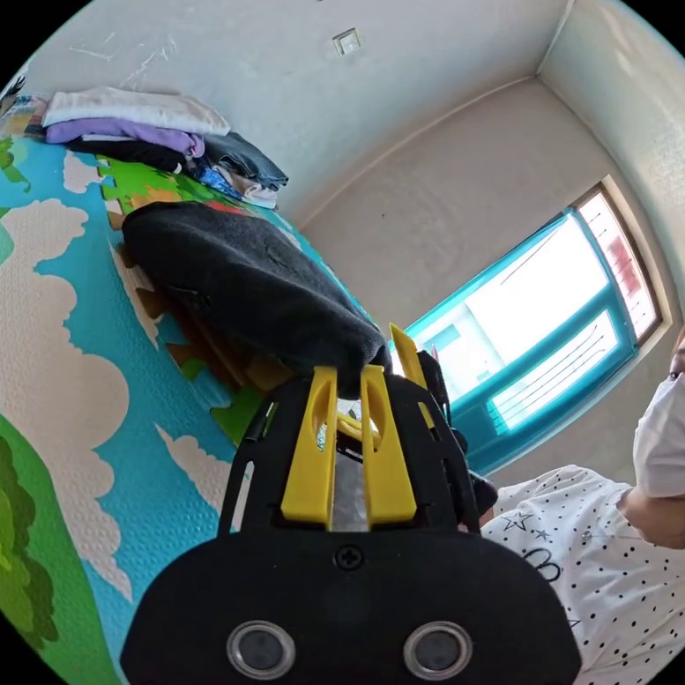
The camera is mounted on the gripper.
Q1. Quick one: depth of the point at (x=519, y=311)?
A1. Its depth is about 1.59 m.

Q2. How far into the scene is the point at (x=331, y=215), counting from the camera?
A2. About 1.75 m from the camera.

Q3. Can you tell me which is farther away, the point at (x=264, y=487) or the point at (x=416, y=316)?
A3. That's the point at (x=416, y=316).

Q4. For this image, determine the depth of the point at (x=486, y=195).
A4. Roughly 1.39 m.

